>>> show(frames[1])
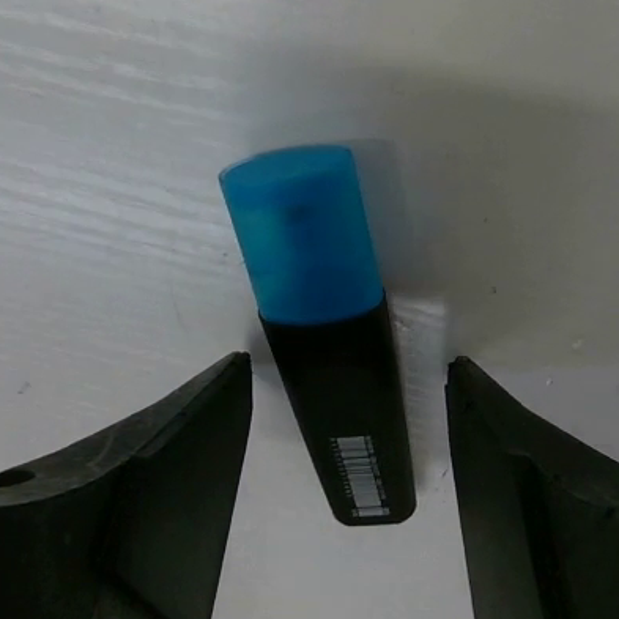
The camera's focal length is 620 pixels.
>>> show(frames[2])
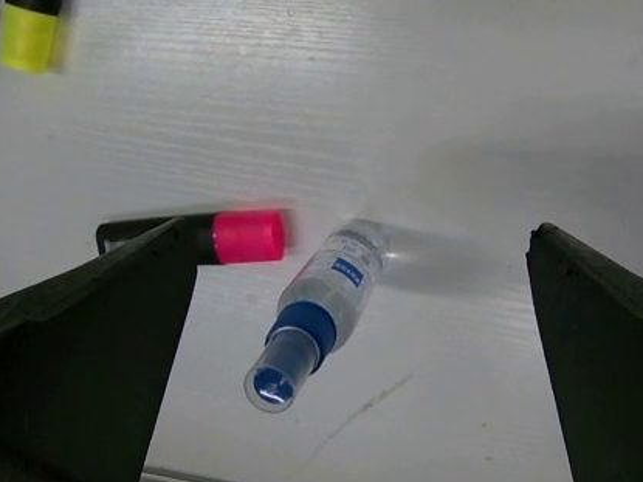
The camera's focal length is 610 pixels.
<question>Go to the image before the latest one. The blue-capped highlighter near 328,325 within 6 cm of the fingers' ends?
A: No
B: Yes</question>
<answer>B</answer>
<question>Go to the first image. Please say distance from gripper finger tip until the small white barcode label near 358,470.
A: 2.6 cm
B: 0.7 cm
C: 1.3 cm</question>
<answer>A</answer>
